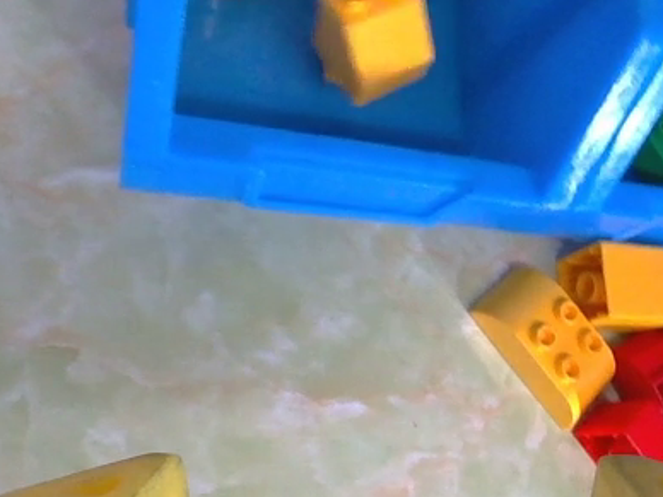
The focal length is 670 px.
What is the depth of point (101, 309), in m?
0.23
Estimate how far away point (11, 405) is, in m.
0.21
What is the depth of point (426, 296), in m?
0.28
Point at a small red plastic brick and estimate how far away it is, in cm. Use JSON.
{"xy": [633, 426], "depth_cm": 25.7}
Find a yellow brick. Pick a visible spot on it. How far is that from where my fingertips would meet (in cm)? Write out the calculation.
Where the fingertips would meet: pixel (388, 446), depth ≈ 9.5 cm
Yellow brick: pixel (527, 315), depth ≈ 26.9 cm
Ahead = object depth − fingertip depth = 26.9 − 9.5 = 17.4 cm
Right of the fingertips ≈ 5.7 cm
Down from the fingertips ≈ 0.2 cm
Straight-line distance = √(ahead² + right² + down²) = √(17.4² + 5.7² + 0.2²) = 18.3 cm
